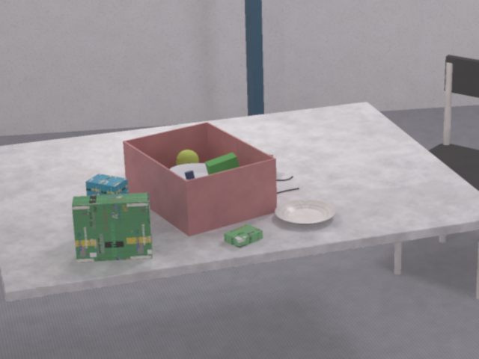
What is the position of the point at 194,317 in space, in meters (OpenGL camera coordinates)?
(-0.178, -0.543, -4.559)

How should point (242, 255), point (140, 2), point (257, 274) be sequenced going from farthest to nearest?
point (140, 2) → point (257, 274) → point (242, 255)

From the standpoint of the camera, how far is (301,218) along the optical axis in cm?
338.0

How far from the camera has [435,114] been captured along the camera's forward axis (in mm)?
6716

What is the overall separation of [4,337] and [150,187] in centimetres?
132.9

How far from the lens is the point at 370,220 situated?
336.6cm

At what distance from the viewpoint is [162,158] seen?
11.948ft

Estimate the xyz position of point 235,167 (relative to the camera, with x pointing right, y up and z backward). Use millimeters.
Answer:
(-12, 34, -3445)

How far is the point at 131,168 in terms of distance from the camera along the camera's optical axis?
11.621 feet

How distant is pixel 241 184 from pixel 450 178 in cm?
72.6

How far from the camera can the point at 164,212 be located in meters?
3.405

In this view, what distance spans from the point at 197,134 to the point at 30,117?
3071 millimetres

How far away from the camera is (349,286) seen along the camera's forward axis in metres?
4.761

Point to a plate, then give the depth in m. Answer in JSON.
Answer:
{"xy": [304, 211], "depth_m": 3.429}

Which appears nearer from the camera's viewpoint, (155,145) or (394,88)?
(155,145)

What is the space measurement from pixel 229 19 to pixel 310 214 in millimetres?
3241

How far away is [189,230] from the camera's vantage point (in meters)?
3.293

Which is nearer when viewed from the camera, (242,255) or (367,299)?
(242,255)
